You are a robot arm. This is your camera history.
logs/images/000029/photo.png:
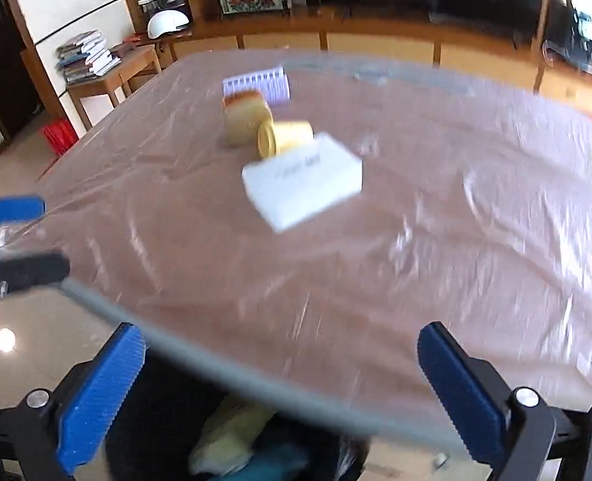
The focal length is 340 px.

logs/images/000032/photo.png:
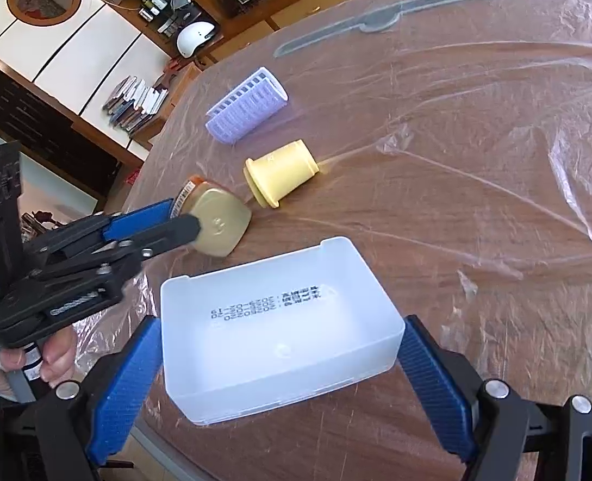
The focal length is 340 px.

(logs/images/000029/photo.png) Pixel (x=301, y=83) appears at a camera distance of 40.8 centimeters.
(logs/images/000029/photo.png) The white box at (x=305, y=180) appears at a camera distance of 25.1 centimeters.
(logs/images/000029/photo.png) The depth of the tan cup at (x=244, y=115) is 30.0 centimeters.
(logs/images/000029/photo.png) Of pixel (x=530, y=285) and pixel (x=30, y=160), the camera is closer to pixel (x=530, y=285).
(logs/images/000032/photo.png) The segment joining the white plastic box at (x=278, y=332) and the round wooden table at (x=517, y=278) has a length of 10.1 centimeters.
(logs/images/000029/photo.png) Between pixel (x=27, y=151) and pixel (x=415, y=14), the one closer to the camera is pixel (x=415, y=14).
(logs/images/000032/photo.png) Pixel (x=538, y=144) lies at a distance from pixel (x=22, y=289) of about 28.3 centimeters.
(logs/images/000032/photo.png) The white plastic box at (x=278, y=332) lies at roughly 10.5 centimeters from the camera.
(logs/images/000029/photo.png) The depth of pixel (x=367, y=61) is 44.2 centimeters.
